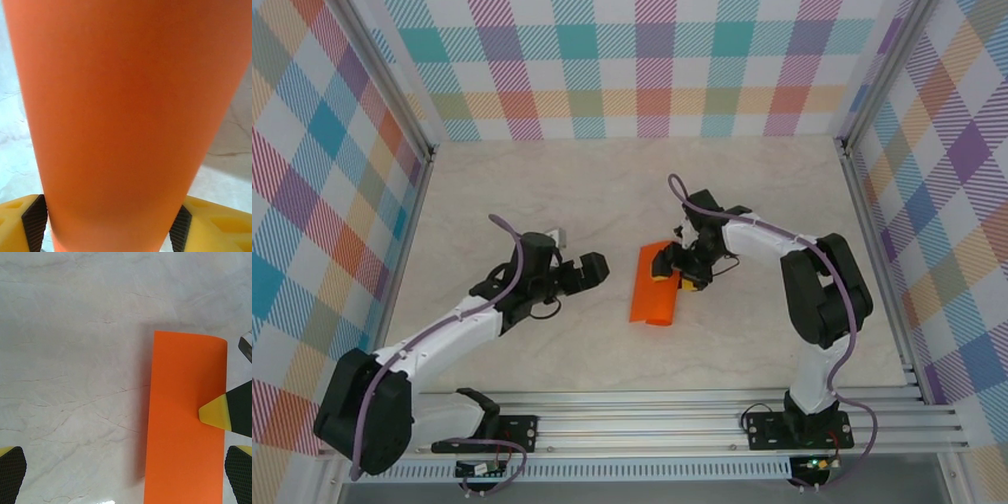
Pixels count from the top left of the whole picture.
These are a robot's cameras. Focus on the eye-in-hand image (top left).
The lateral and vertical move bringing the gripper in line with the paper located at (121, 105) is 0.1 in to the right and 2.2 in up.
